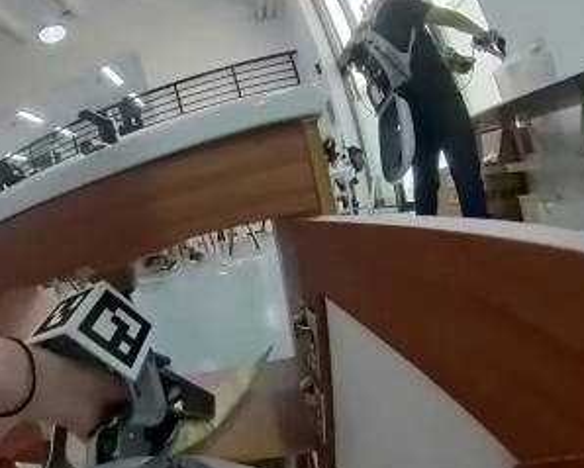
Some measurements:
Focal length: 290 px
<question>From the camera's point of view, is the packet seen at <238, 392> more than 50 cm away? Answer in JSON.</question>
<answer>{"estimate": false}</answer>
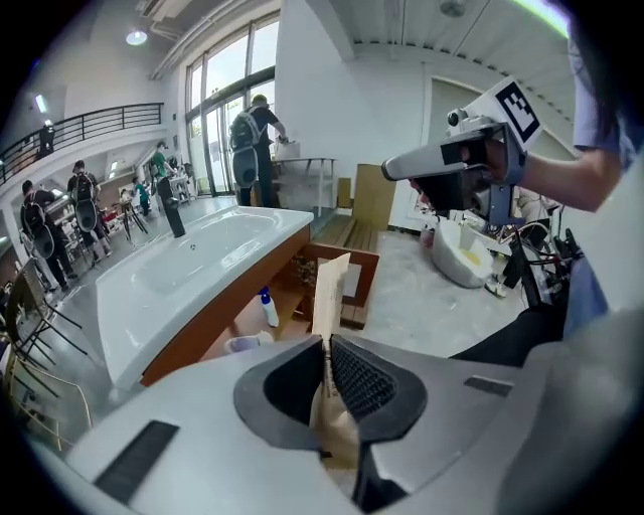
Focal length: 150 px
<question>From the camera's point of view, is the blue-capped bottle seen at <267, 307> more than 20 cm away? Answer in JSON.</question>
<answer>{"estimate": true}</answer>
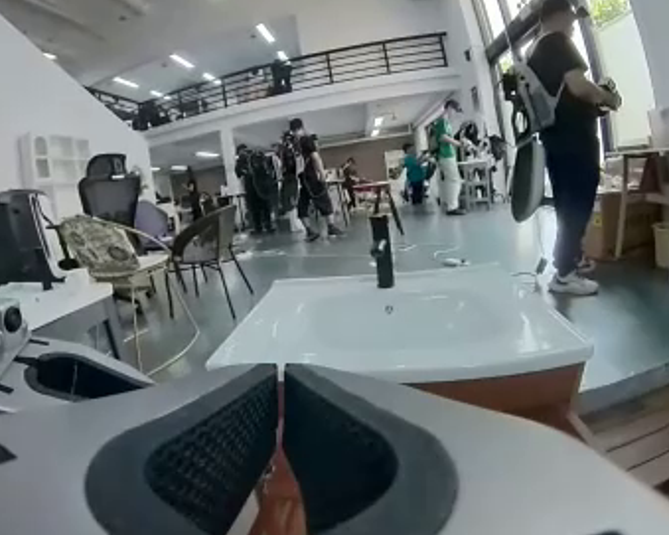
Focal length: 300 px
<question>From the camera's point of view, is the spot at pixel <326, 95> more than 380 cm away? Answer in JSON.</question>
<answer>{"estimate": true}</answer>
